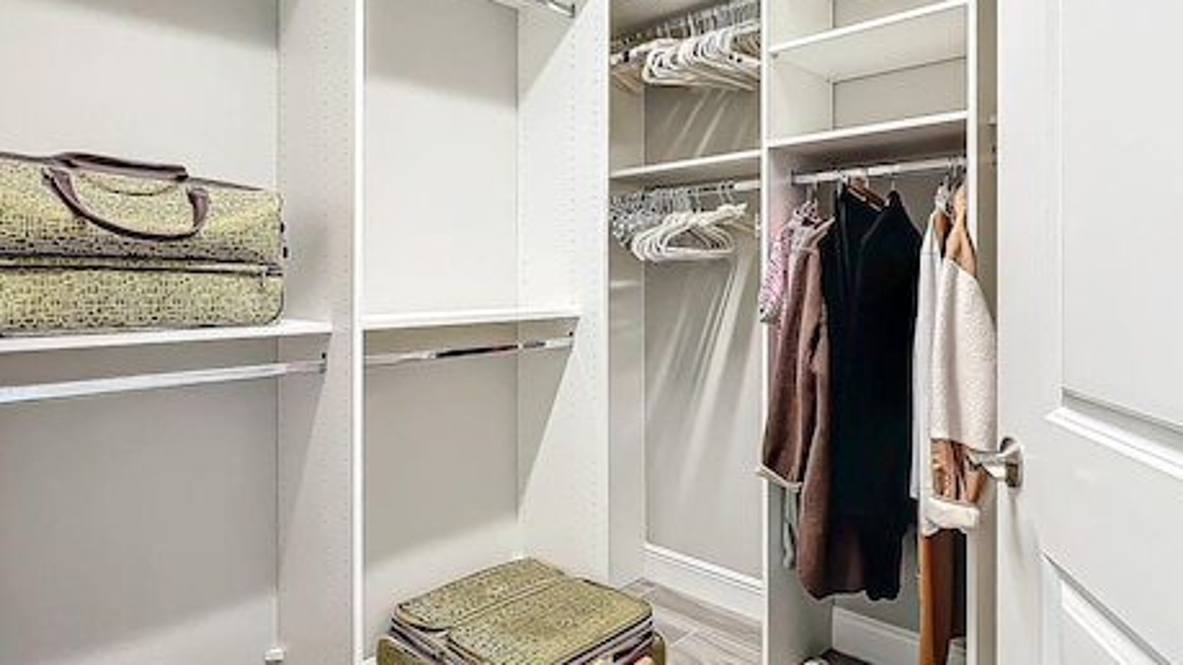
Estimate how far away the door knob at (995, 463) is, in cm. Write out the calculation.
Edge pixels: (968, 462), (1022, 462)
Physical size ~ 7.9 cm
Size in the image = 1022 - 968 = 54 px
Focal length ~ 720 px
Distance = focal length * physical size / size in the image = 720 * 7.9 / 54 = 105.3 cm
